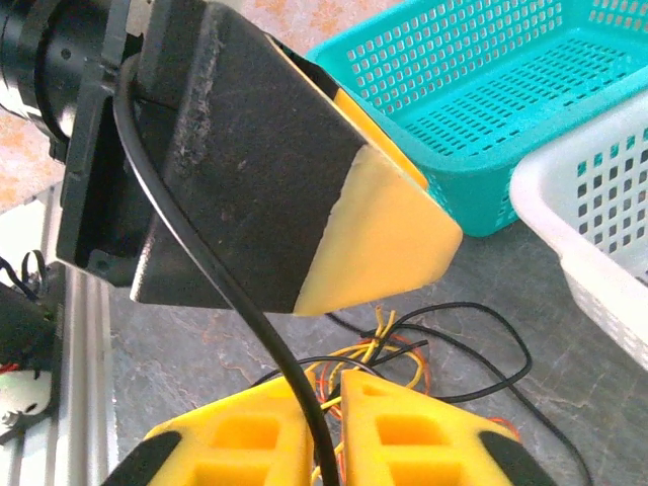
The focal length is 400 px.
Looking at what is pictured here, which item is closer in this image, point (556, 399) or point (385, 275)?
point (385, 275)

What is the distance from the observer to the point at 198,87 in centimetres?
6.6

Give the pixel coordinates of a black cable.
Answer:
(203, 262)

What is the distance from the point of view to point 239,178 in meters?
0.070

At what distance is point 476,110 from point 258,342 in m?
0.314

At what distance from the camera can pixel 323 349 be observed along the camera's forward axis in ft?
0.955

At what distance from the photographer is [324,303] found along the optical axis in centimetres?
7.8

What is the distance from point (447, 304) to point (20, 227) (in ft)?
1.968

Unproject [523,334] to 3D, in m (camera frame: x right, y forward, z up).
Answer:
(0.127, 0.255, -0.062)

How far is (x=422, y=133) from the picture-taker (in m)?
0.412

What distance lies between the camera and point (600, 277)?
0.156 metres

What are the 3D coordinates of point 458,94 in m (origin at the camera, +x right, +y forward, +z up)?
(0.145, 0.438, 0.161)

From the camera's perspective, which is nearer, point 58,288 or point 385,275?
point 385,275

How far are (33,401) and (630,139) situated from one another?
47.4 centimetres

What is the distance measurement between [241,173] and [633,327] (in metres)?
0.154

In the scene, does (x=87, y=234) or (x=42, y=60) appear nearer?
(x=87, y=234)

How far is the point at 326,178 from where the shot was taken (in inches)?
2.75

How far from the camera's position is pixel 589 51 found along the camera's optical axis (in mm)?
417
